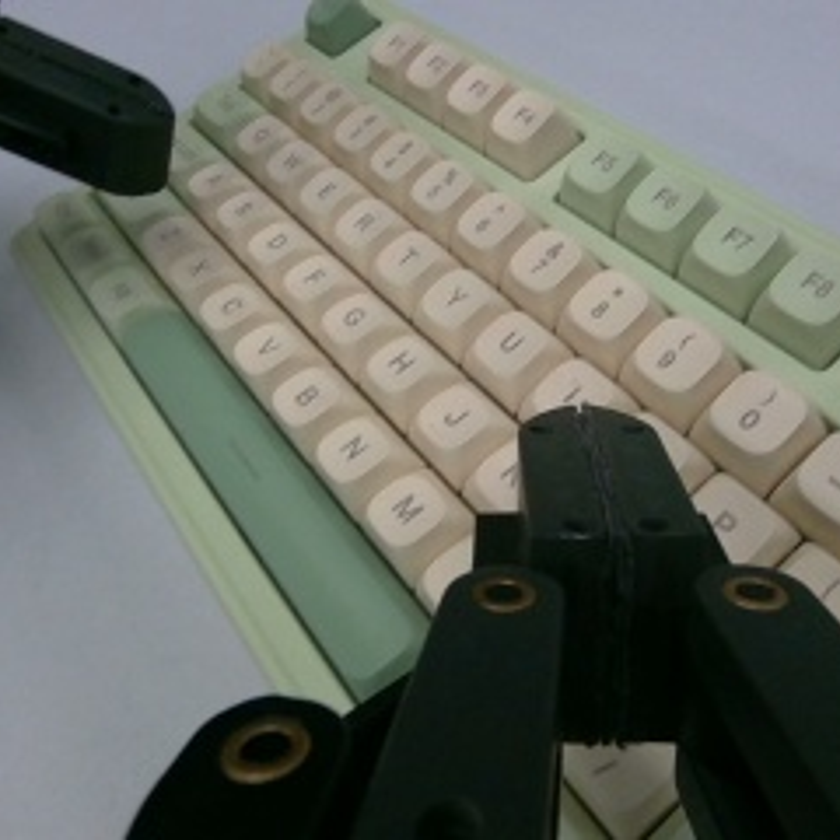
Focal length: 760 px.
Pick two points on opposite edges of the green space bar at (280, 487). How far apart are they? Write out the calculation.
Physical size ≈ 1.7 cm
Opposite edges: (235, 518), (307, 469)
Apparent size = √((307 − 235)² + (518 − 469)²) = 87 px
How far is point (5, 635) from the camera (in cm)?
17.9
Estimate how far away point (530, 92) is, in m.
0.19
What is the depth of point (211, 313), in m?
0.18
